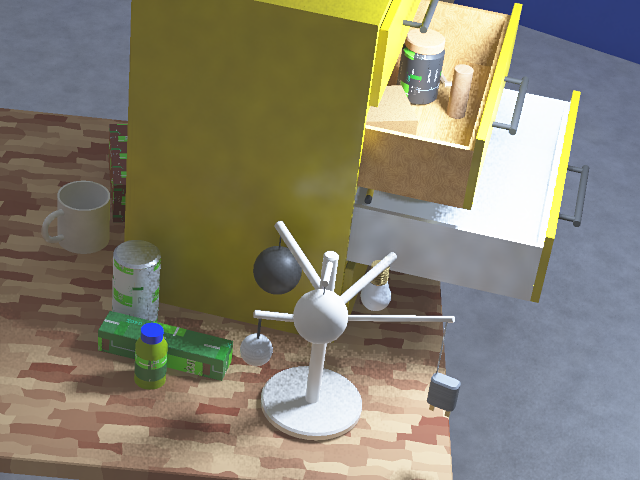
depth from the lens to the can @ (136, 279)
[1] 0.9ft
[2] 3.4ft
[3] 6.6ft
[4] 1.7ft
3
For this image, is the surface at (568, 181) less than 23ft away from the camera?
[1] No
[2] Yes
2
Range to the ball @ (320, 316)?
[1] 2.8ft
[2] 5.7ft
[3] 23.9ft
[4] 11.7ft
2
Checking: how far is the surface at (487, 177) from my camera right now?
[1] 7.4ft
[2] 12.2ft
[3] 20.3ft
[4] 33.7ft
1
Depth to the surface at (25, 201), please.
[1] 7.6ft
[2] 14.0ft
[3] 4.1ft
1
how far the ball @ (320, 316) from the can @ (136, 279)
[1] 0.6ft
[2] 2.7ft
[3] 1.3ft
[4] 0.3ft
3
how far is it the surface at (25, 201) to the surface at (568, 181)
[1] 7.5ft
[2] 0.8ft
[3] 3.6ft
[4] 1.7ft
1
